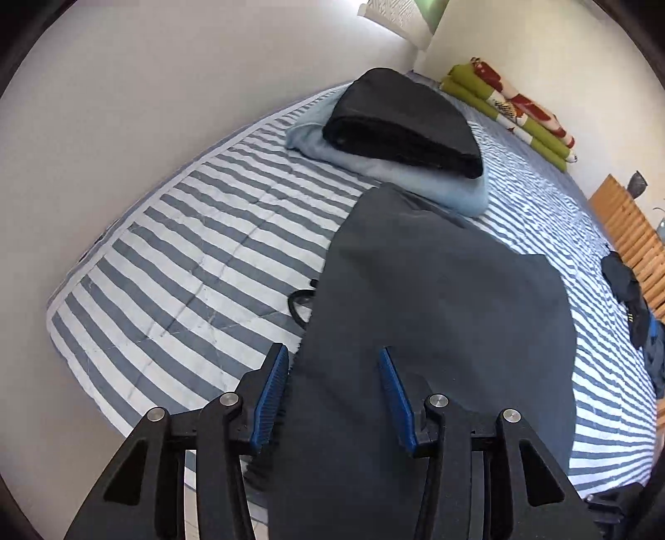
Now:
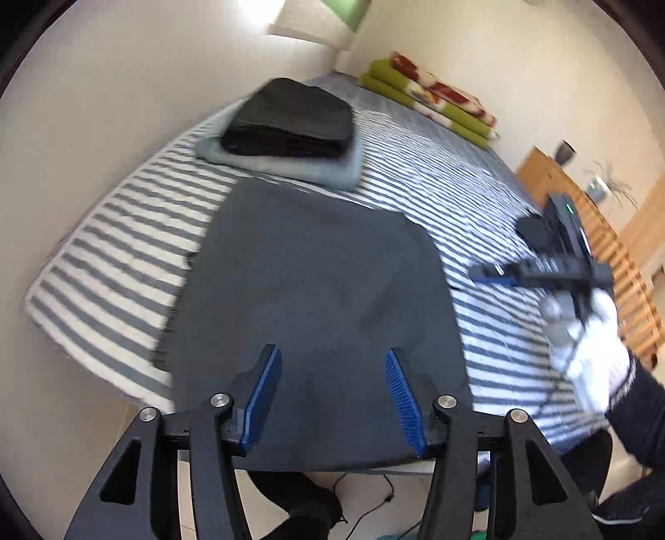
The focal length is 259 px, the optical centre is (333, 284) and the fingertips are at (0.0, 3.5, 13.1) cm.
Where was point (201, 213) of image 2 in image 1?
[303, 227]
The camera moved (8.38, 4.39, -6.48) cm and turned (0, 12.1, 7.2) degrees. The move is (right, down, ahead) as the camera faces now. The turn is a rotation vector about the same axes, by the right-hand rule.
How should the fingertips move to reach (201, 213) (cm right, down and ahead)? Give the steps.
In image 1: (303, 227)
Lens distortion: too large to triangulate
Estimated depth ≈ 28.5 cm
Right of the camera ≈ -16.5 cm
Down from the camera ≈ -9.0 cm
From the fingertips = (right, down, depth) − fingertips = (-16.5, -9.0, 28.5) − (0.0, 3.5, 13.1) = (-16.5, -12.5, 15.4) cm
Would the fingertips close on that exact spot? no
